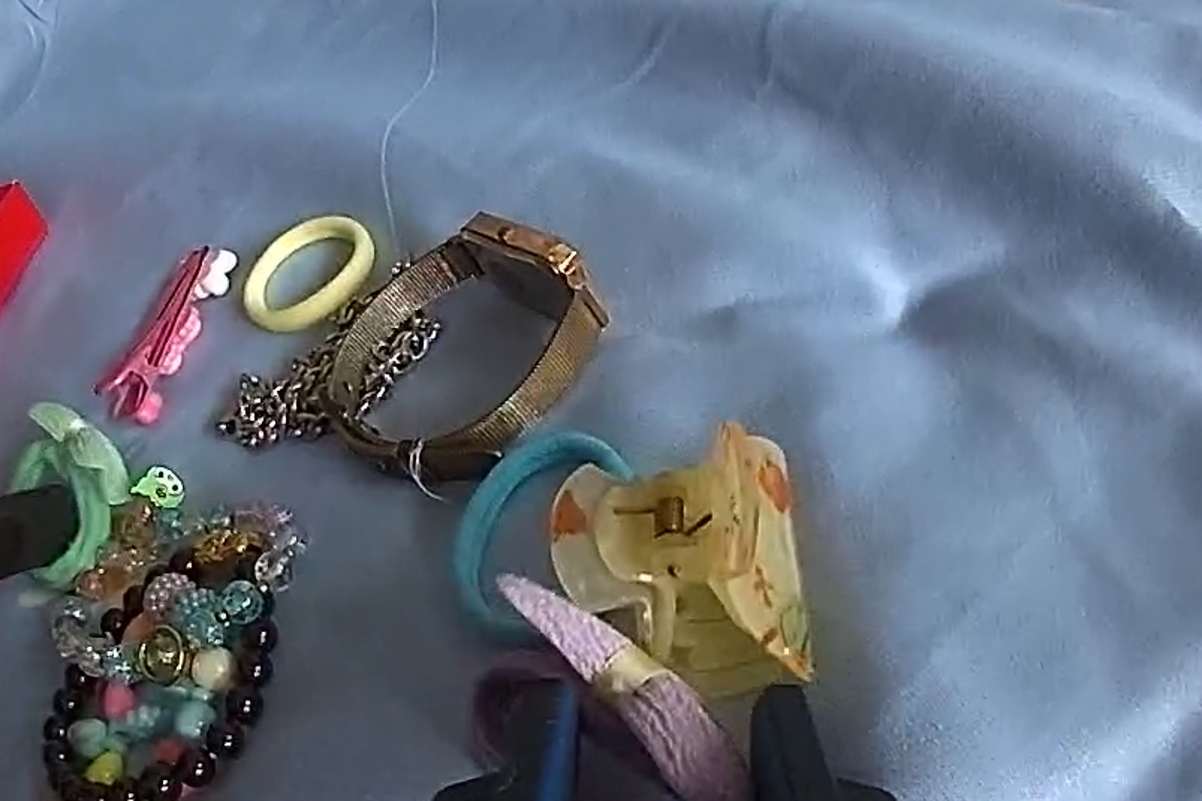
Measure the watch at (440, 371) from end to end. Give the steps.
True size ≈ 6.1 cm
Opposite edges: (358, 454), (568, 244)
Size in the image = sqrt((568 - 358)^2 + (454 - 244)^2) = 297 px
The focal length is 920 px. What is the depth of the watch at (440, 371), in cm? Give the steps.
Distance = focal length * true size / size in the image = 920 * 6.1 / 297 = 18.9 cm
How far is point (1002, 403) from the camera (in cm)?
15.6
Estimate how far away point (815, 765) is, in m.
0.10
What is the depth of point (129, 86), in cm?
35.2
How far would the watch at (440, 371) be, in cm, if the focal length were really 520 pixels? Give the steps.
Distance = focal length * true size / size in the image = 520 * 6.1 / 297 = 10.7 cm
